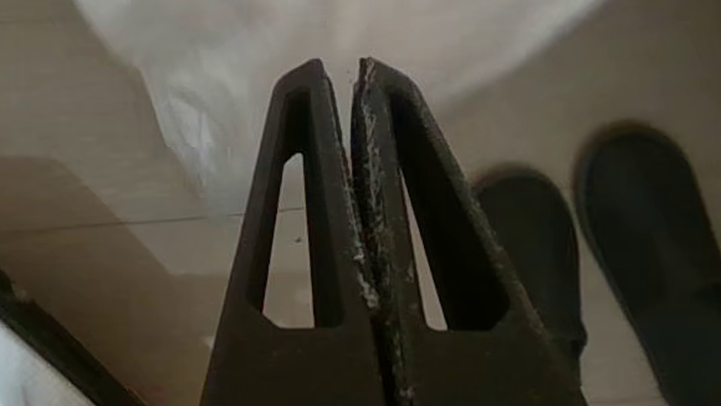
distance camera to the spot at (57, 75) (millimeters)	773
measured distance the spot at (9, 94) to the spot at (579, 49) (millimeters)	570
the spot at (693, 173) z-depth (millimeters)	796
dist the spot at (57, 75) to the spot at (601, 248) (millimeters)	556
